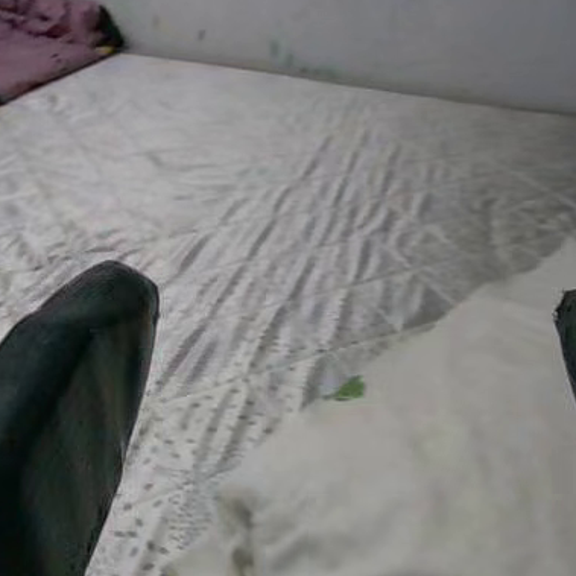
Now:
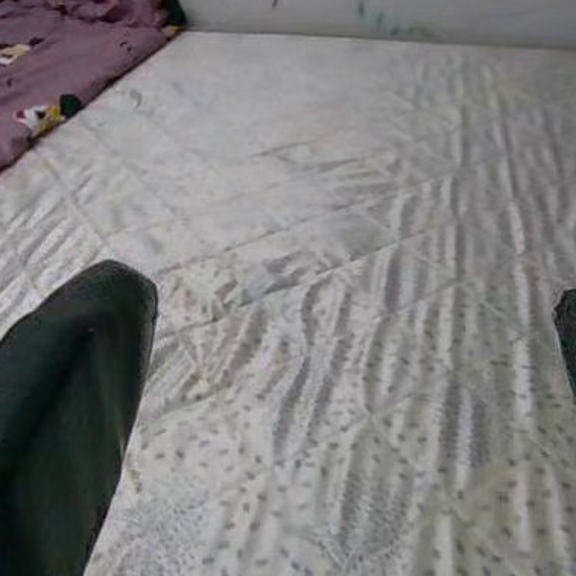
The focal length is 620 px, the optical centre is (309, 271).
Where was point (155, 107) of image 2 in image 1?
[65, 109]
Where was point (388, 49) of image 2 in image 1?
[290, 84]
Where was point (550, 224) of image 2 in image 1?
[351, 228]
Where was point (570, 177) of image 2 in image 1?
[390, 195]
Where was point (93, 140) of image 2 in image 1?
[0, 129]
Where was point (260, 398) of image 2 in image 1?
hidden
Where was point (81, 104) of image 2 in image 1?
[1, 100]
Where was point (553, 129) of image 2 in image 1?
[397, 159]
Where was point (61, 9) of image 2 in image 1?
[11, 22]
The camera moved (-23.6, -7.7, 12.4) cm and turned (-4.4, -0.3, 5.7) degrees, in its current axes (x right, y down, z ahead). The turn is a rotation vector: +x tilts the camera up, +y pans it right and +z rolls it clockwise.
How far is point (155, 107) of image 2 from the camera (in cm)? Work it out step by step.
Same point in image 1: (65, 109)
Lens distortion: small
With the camera's turn undone = (65, 109) rotated by (4.4, 0.3, -5.7) degrees = (46, 83)
Parallax in x = 46 - 155 = -109 px
Pixels from centre = 46 - 309 = -263 px
Depth = (focal length * move right - pixels from centre * move ahead) / parallax = (620 * (-23.6) - (-263) * 12.4) / (-109) = (-14632 - (-3261.2)) / (-109) = -11370.8 / (-109) = 104.3 cm
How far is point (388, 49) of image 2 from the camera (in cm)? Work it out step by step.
Same point in image 1: (290, 84)
Lens distortion: small
With the camera's turn undone = (290, 84) rotated by (4.4, 0.3, -5.7) degrees = (271, 34)
Parallax in x = 271 - 388 = -117 px
Pixels from centre = 271 - 309 = -38 px
Depth = (focal length * move right - pixels from centre * move ahead) / parallax = (620 * (-23.6) - (-38) * 12.4) / (-117) = (-14632 - (-471.2)) / (-117) = -14160.8 / (-117) = 121.0 cm
